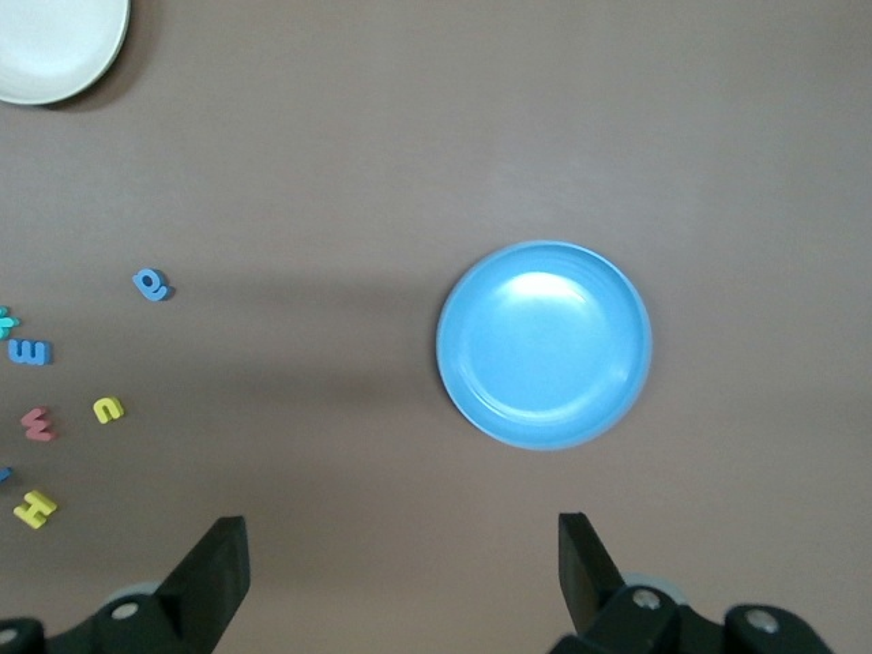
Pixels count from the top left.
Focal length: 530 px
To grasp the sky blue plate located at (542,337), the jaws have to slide right.
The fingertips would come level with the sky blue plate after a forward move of 0.35 m.
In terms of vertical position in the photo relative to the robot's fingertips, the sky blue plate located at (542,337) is further up.
